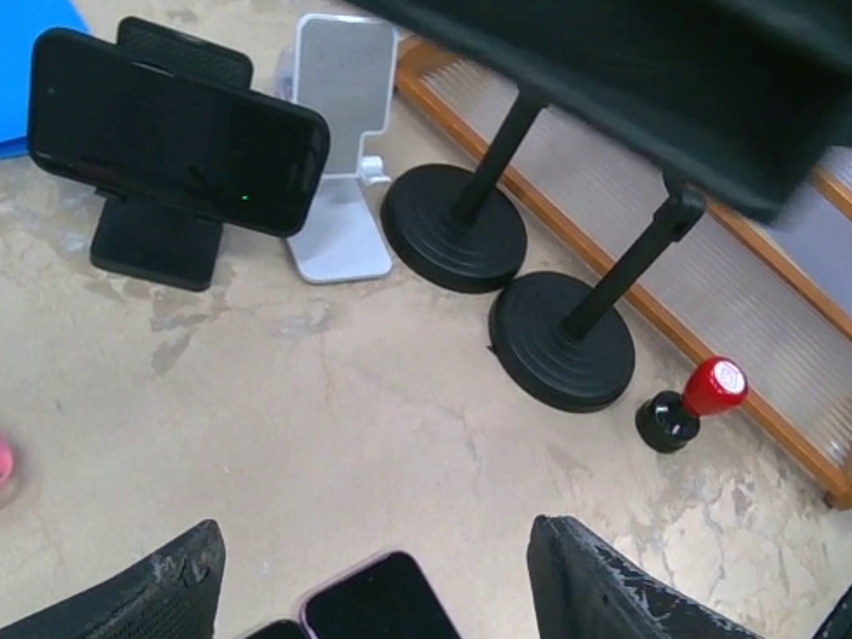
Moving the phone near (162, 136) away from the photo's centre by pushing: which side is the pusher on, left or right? right
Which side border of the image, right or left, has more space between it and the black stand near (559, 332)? left
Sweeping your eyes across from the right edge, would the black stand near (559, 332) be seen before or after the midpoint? before
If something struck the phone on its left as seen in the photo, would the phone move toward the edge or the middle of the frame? the middle
